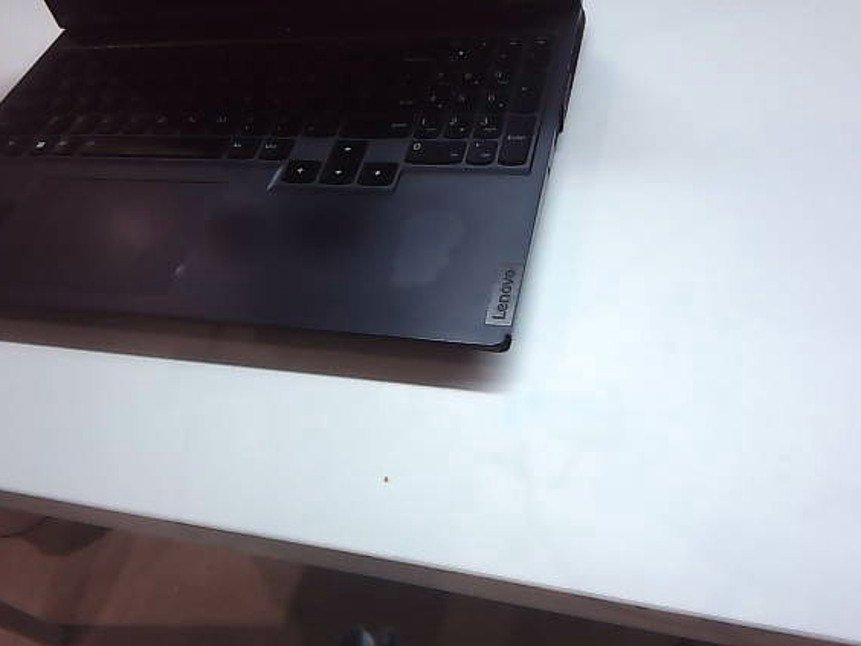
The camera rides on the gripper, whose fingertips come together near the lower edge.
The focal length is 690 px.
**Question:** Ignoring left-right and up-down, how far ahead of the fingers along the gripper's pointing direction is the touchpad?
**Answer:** ~10.5 in

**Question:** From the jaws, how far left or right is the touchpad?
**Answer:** left 6.8 in

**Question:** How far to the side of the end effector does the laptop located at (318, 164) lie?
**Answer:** left 2.2 in

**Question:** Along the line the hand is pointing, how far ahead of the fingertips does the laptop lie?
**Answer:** ~11.4 in

